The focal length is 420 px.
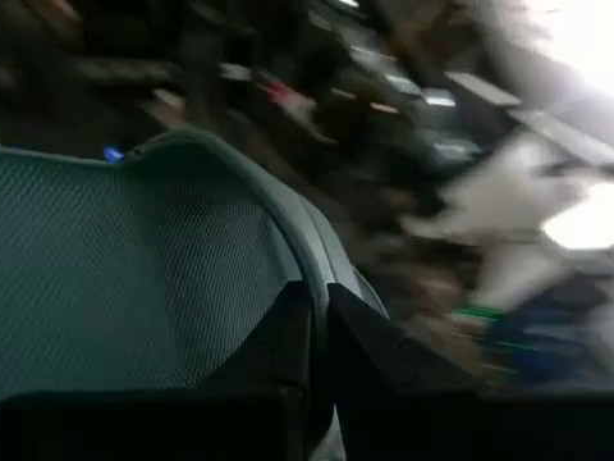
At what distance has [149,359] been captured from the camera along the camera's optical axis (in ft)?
0.433

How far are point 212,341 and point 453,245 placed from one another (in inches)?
172.15

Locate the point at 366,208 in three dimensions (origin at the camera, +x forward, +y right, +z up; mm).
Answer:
(4448, 621, 237)

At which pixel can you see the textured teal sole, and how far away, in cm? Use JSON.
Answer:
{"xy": [70, 269], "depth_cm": 12.6}

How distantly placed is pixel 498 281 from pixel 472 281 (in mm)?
268

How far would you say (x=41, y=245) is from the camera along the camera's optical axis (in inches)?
4.85

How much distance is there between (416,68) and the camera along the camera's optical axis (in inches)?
162.78

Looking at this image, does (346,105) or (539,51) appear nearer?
(539,51)

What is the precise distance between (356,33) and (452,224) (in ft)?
6.996

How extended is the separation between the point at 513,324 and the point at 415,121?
2.131 metres

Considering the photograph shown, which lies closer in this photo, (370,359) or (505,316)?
(370,359)

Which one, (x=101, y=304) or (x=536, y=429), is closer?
(x=536, y=429)

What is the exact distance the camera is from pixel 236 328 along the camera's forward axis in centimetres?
14.8

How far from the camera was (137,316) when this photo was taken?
0.440ft

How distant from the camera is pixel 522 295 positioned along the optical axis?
13.261 ft

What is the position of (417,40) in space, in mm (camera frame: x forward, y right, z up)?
(4061, 1066, 1837)

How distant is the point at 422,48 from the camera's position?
406.6cm

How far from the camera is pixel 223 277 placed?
0.492 ft
